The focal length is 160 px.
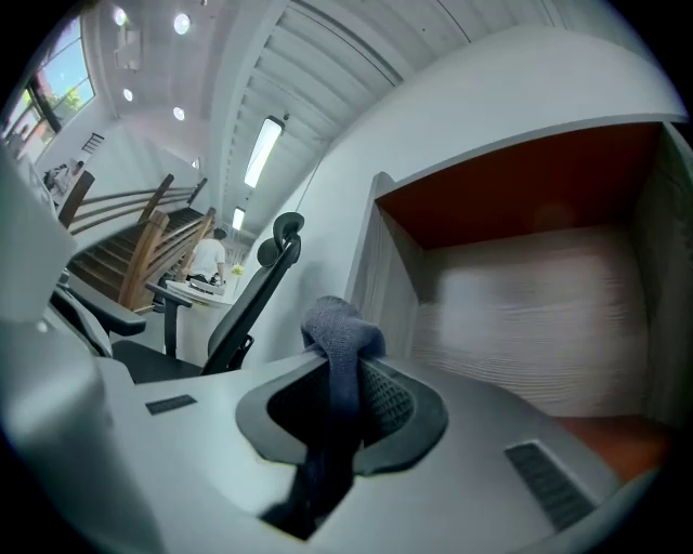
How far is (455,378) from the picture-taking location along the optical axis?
0.060 m

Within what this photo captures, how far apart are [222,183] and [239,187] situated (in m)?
0.338

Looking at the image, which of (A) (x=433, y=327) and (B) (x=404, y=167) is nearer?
(A) (x=433, y=327)

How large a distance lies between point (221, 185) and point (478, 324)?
3.671 meters

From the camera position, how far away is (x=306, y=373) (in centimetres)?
7.2

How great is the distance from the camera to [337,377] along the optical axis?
0.089 metres

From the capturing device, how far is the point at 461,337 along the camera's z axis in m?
0.170

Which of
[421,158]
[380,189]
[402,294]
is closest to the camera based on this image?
[380,189]

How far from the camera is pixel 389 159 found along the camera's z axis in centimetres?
46.7

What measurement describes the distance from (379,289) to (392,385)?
0.111 meters

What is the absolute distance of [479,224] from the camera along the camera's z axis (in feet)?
0.528

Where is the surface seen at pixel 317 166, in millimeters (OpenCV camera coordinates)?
(-278, -1024, 1402)

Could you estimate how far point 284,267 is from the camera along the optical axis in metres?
0.371

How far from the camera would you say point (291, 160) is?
6.199 feet

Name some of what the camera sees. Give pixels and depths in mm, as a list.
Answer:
- cloth (338, 335): 97 mm

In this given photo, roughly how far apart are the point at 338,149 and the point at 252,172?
137.3cm

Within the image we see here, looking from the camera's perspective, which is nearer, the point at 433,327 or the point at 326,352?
the point at 326,352

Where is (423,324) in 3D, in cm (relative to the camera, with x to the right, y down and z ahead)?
(10.9, 7.3, 21.3)
